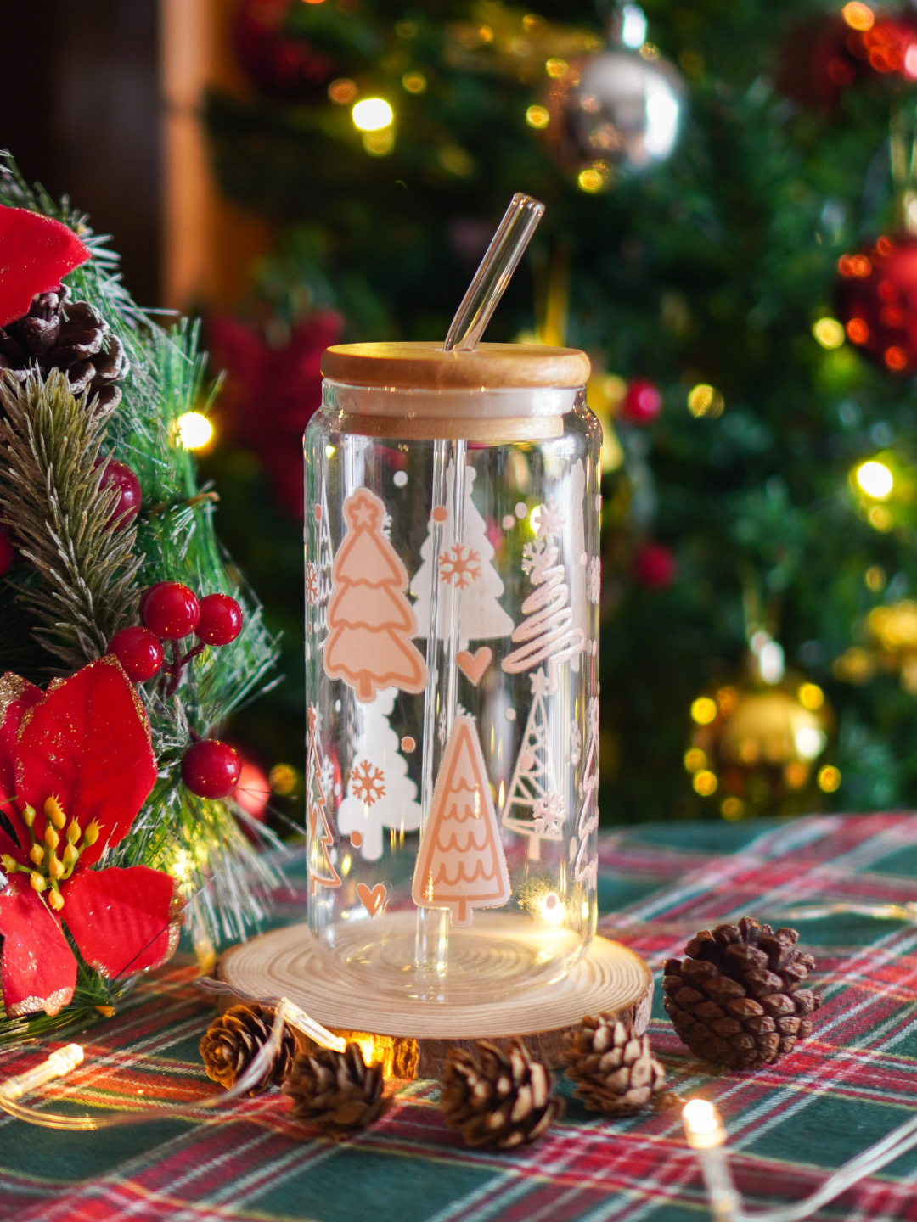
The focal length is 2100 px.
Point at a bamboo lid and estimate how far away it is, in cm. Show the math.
Position in the image: (453, 367)
Opposite edges: (322, 364), (588, 369)
Size in the image = √((588 - 322)² + (369 - 364)²) = 266 px
Real size ≈ 6.3 cm
Distance from the camera = focal length · real size / size in the image = 2100 · 6.3 / 266 = 49.7 cm
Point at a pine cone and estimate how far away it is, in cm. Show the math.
Position in the image: (741, 994)
Opposite edges: (666, 1006), (810, 989)
Size in the image = √((810 - 666)² + (1006 - 989)²) = 145 px
Real size ≈ 3.5 cm
Distance from the camera = focal length · real size / size in the image = 2100 · 3.5 / 145 = 50.7 cm
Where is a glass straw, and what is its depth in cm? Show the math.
Position in the image: (452, 455)
Opposite edges: (433, 993), (519, 192)
Size in the image = √((519 - 433)² + (993 - 192)²) = 806 px
Real size ≈ 19.7 cm
Distance from the camera = focal length · real size / size in the image = 2100 · 19.7 / 806 = 51.3 cm
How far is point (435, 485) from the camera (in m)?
0.510
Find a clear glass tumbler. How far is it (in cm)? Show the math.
Position in the image: (452, 666)
Opposite edges: (452, 353), (452, 999)
Size in the image = 999 - 353 = 646 px
Real size ≈ 15.9 cm
Distance from the camera = focal length · real size / size in the image = 2100 · 15.9 / 646 = 51.7 cm
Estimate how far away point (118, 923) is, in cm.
50.8
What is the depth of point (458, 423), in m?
0.496
